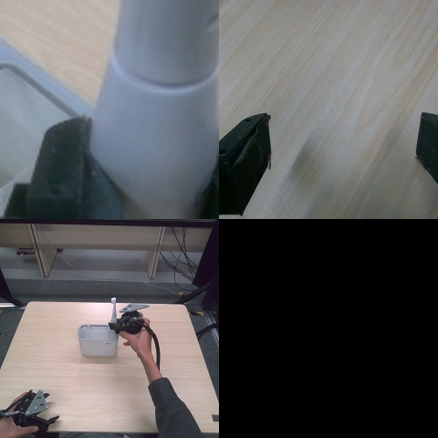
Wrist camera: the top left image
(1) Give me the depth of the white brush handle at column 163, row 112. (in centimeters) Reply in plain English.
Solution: The z-distance from the camera to the white brush handle at column 163, row 112 is 7.9 centimeters.
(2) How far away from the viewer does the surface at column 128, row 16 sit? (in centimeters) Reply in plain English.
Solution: The surface at column 128, row 16 has a depth from the camera of 7.7 centimeters.
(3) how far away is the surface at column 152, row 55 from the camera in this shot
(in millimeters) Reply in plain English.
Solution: Relative to the camera, the surface at column 152, row 55 sits at a depth of 76 millimeters.
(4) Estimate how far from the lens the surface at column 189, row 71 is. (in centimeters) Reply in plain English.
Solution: Along the camera's viewing axis, the surface at column 189, row 71 is 7.7 centimeters out.
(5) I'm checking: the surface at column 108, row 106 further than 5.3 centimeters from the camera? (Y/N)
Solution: Y
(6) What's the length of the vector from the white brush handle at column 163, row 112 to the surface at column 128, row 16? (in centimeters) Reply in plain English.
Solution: The direct distance between the white brush handle at column 163, row 112 and the surface at column 128, row 16 works out to 1.7 centimeters.
